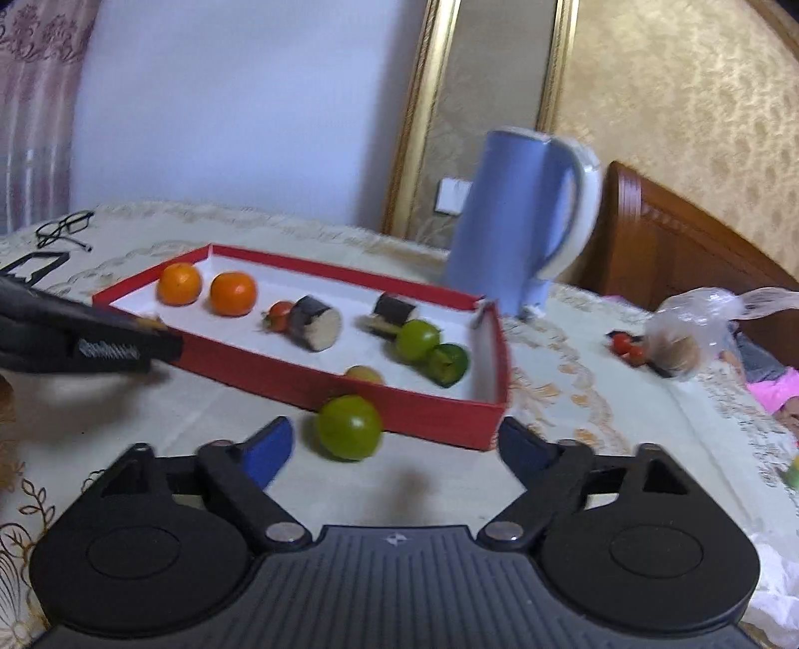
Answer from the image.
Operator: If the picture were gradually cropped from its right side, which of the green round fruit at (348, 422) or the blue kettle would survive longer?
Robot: the green round fruit
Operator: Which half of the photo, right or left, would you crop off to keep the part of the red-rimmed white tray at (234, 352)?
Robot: right
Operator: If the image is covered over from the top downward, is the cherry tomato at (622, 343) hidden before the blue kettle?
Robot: no
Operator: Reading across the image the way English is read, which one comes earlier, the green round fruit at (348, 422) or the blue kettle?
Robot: the green round fruit
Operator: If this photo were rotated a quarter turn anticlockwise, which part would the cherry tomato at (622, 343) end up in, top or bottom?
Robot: top
